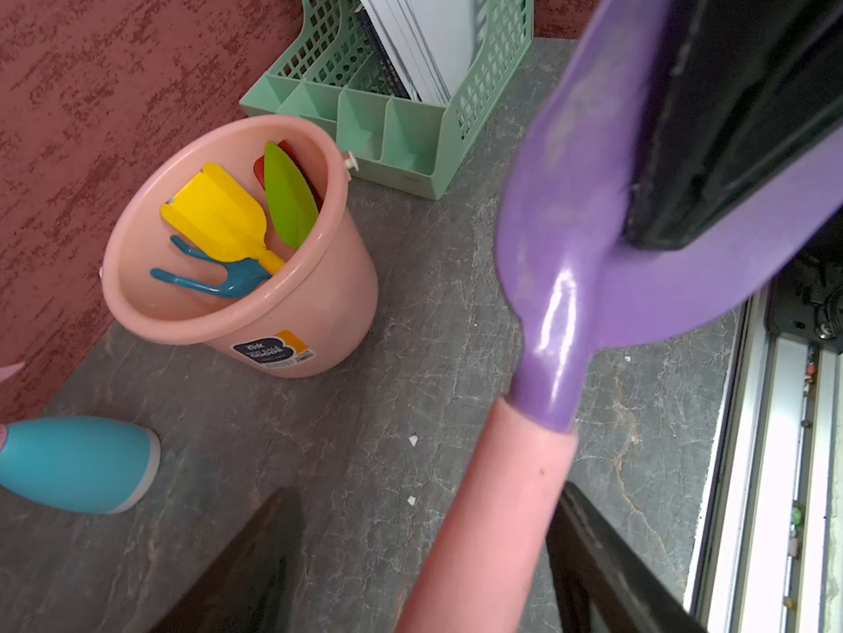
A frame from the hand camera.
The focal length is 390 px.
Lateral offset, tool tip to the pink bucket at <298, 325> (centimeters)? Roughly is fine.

left by 11

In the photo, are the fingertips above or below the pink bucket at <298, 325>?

below

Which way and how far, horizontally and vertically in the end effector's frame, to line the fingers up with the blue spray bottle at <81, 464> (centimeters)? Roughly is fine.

left by 32, down by 22

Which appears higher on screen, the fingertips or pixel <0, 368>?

pixel <0, 368>

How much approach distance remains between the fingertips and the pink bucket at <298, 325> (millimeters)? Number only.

217

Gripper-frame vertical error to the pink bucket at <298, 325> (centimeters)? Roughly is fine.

down by 9

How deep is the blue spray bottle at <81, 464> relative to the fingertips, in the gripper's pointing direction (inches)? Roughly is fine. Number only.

7

